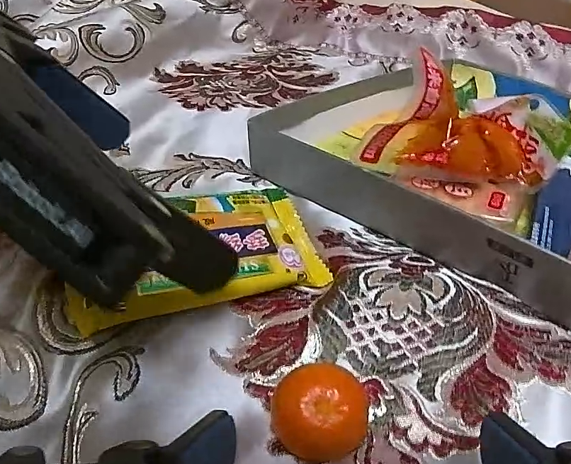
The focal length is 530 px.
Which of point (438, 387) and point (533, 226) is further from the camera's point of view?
point (533, 226)

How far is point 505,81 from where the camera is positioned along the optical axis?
443 millimetres

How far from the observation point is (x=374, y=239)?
10.89 inches

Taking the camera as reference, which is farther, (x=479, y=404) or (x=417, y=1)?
(x=417, y=1)

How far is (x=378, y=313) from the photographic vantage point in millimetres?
209

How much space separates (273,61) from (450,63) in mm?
169

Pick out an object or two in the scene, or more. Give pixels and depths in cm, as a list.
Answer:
- small tangerine (319, 409): 16.9 cm

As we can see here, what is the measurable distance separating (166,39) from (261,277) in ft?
1.169

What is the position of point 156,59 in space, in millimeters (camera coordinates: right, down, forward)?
(-123, -163, 472)

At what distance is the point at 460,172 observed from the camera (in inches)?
10.74

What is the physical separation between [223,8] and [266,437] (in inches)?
19.68

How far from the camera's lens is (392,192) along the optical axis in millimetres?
265

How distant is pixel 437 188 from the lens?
28.2 cm

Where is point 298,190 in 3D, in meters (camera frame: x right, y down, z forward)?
(0.008, -0.025, 0.323)

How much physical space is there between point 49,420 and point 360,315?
12.7 cm

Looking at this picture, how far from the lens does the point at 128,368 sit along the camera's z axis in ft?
0.616

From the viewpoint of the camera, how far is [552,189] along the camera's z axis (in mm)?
302

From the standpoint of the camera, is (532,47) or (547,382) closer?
(547,382)
